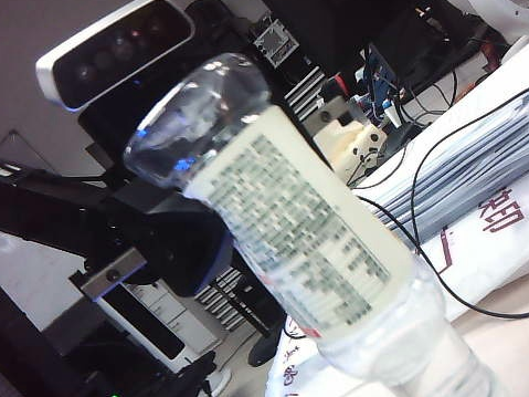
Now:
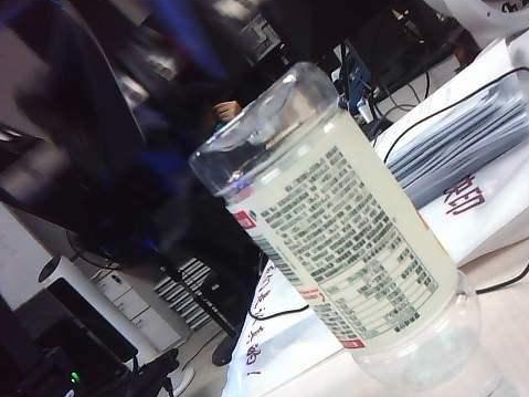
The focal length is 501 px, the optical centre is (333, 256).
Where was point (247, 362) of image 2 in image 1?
[285, 383]
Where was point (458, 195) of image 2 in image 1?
[495, 210]
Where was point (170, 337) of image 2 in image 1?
[207, 339]
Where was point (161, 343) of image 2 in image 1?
[198, 344]
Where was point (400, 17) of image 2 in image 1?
[422, 14]
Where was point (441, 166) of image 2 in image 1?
[475, 179]
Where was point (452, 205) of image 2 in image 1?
[488, 221]
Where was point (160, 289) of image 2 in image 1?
[196, 294]
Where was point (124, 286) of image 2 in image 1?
[160, 291]
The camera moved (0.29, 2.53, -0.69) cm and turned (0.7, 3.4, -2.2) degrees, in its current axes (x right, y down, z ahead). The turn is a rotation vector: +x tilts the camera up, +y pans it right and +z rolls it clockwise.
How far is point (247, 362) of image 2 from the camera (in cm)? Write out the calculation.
Match in image 1: (285, 383)
Lens distortion: small
Corrected for the turn = (285, 383) rotated by (-0.7, -3.4, 2.2) degrees = (250, 388)
Parallax in y = 388 - 362 = 26 px
Pixels from centre = 388 - 256 = 132 px
Depth = (focal length × move down - pixels from centre × move ahead) / parallax = (501 × 2.53 - 132 × (-0.69)) / 26 = (1267.53 - (-91.08)) / 26 = 1358.61 / 26 = 52.3 cm
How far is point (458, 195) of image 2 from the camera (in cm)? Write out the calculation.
Match in image 1: (495, 210)
Lens distortion: small
Corrected for the turn = (495, 210) rotated by (-0.7, -3.4, 2.2) degrees = (464, 222)
Parallax in y = 222 - 195 = 27 px
Pixels from centre = 222 - 256 = -34 px
Depth = (focal length × move down - pixels from centre × move ahead) / parallax = (501 × 2.53 - (-34) × (-0.69)) / 27 = (1267.53 - 23.46) / 27 = 1244.07 / 27 = 46.1 cm
